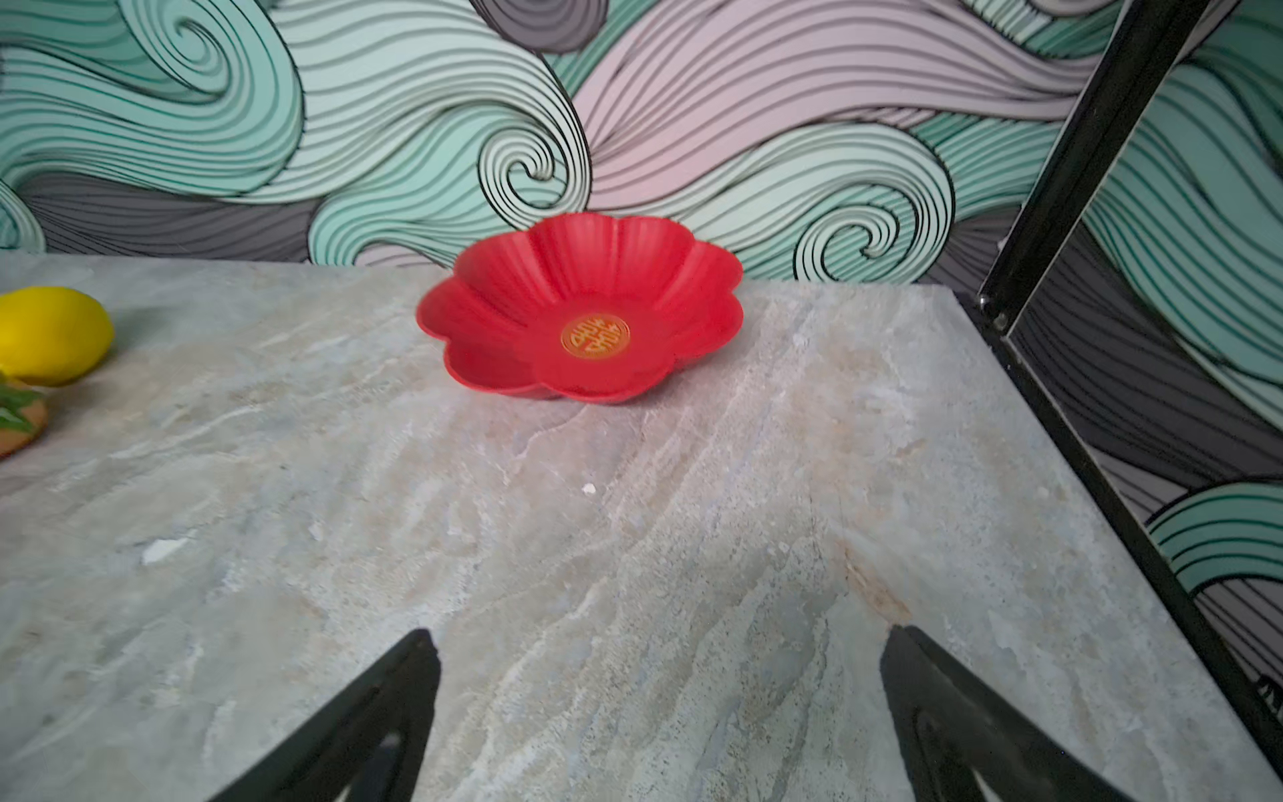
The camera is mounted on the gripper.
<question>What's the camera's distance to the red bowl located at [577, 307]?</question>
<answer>43.1 cm</answer>
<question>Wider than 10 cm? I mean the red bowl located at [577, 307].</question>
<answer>Yes</answer>
